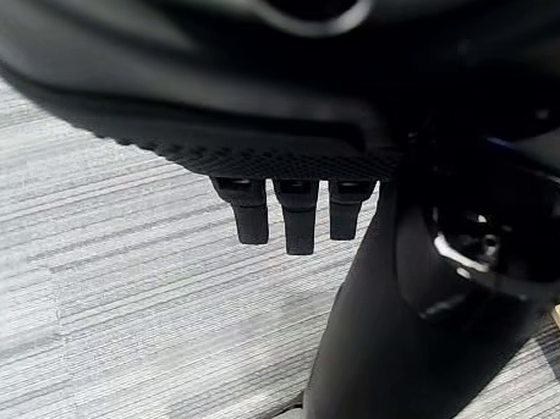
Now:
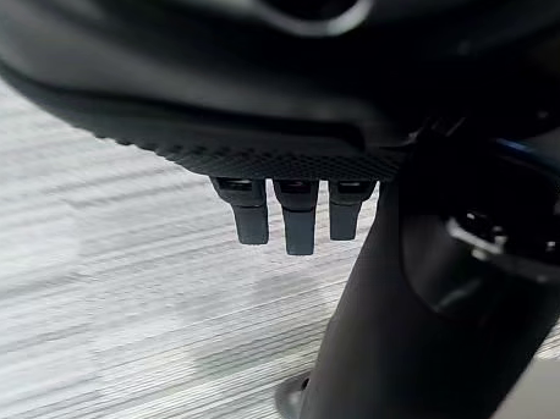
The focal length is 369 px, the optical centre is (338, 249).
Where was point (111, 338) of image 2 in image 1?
[91, 392]
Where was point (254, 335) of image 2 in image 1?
[223, 378]
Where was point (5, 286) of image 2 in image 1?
out of view
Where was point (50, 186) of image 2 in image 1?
[30, 254]
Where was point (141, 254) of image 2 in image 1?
[114, 310]
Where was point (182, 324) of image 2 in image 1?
[155, 373]
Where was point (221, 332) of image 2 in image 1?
[192, 378]
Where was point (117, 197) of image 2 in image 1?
[91, 258]
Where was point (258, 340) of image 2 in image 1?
[227, 383]
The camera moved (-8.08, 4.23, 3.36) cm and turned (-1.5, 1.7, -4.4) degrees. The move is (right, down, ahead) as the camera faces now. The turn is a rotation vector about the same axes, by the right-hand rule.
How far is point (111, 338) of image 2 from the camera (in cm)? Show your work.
In image 1: (91, 392)
Lens distortion: small
Without the rotation = (91, 392) rotated by (1.5, -1.7, 4.4) degrees = (67, 364)
Shift in x = 67 - 111 = -44 px
Pixels from centre = 67 - 338 = -271 px
Depth = (focal length · move right - pixels from centre · move ahead) / shift = (369 · (-8.08) - (-271) · 3.36) / (-44) = (-2981.52 - (-910.56)) / (-44) = -2070.96 / (-44) = 47.1 cm
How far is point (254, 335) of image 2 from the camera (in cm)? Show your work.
In image 1: (223, 378)
Lens distortion: small
Without the rotation = (223, 378) rotated by (1.5, -1.7, 4.4) degrees = (203, 359)
Shift in x = 203 - 254 = -51 px
Pixels from centre = 203 - 338 = -135 px
Depth = (focal length · move right - pixels from centre · move ahead) / shift = (369 · (-8.08) - (-135) · 3.36) / (-51) = (-2981.52 - (-453.6)) / (-51) = -2527.92 / (-51) = 49.6 cm
